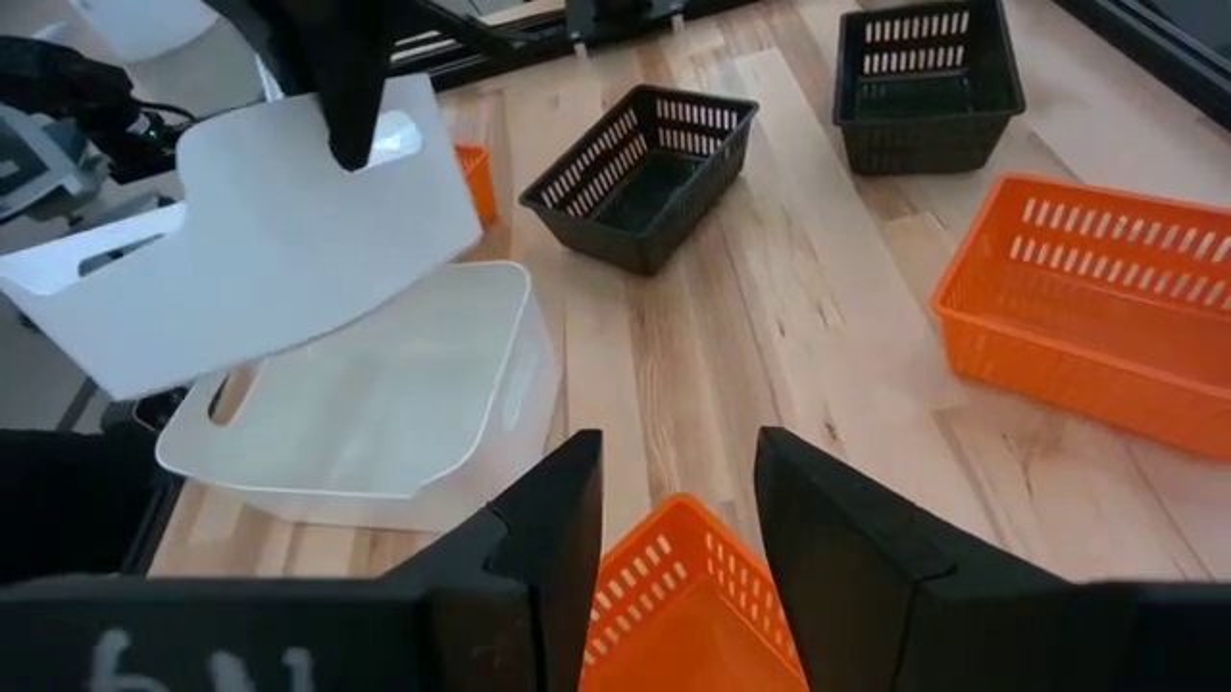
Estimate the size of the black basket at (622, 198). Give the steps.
Actual size ≈ 16.5 cm
Opposite edges: (573, 249), (724, 98)
Size in pixels = √((724 - 573)² + (249 - 98)²) = 214 px
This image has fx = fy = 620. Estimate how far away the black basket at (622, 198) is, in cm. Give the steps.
Depth = focal length · actual size / size in pixels = 620 · 16.5 / 214 = 47.8 cm
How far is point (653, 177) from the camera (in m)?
0.52
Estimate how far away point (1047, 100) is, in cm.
45.6
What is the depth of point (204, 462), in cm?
35.0
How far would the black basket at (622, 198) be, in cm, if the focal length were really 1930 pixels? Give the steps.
Depth = focal length · actual size / size in pixels = 1930 · 16.5 / 214 = 148.8 cm
